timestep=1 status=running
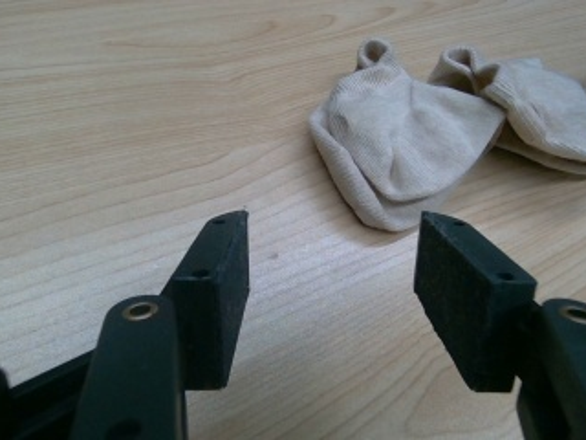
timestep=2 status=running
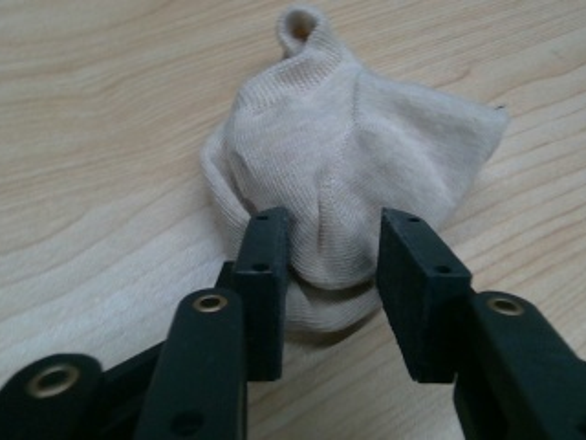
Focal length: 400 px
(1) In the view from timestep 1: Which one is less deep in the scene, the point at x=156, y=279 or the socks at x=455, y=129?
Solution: point at x=156, y=279
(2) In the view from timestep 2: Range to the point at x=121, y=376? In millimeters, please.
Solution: 62
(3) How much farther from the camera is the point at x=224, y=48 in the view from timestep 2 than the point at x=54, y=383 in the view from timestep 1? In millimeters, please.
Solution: 95
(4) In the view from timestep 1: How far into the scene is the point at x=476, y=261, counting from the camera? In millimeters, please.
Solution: 76
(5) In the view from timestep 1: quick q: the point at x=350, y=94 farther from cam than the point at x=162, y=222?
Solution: Yes.
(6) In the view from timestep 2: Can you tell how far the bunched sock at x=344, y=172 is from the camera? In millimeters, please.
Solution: 106
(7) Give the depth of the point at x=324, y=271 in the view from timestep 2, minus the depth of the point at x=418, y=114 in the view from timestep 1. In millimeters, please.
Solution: -75
